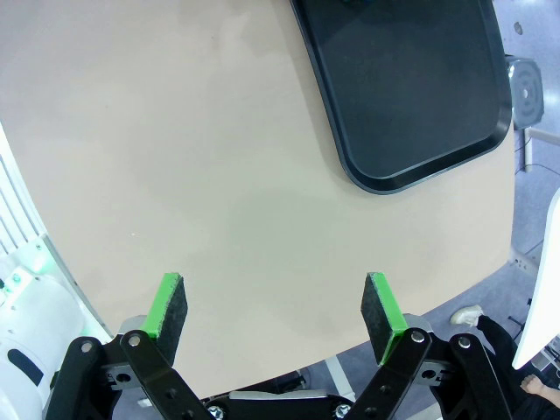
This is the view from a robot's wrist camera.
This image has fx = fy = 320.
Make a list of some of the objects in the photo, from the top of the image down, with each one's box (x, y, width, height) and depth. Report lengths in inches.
black tray: [291, 0, 220, 194], 11.8 in
white shoe: [450, 304, 34, 22], 67.5 in

